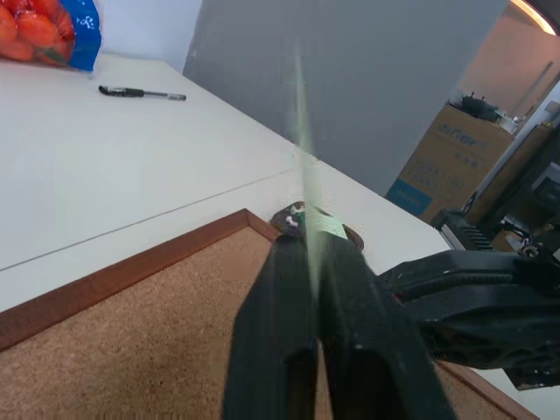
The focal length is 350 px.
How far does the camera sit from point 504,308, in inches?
That's 3.9 in.
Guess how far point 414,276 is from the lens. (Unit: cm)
It's 10.1 cm away.
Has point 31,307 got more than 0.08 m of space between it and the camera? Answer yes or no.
Yes
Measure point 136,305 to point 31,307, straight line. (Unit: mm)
About 47 mm.
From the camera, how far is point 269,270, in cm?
I'd estimate 7.5 cm.
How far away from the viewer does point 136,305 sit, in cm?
Point 136,305 sits about 18.3 cm away.
